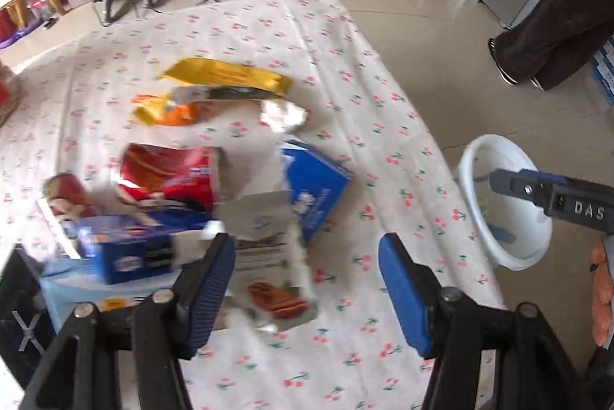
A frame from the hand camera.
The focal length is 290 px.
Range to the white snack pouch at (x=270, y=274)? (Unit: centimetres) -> 18.1
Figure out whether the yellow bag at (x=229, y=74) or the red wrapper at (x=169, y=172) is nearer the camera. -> red wrapper
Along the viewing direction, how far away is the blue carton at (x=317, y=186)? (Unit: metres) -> 0.225
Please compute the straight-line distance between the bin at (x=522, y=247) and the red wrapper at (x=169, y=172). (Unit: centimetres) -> 44.4
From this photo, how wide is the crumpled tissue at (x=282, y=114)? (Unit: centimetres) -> 4.2
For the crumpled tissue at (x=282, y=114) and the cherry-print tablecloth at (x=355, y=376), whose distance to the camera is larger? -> crumpled tissue
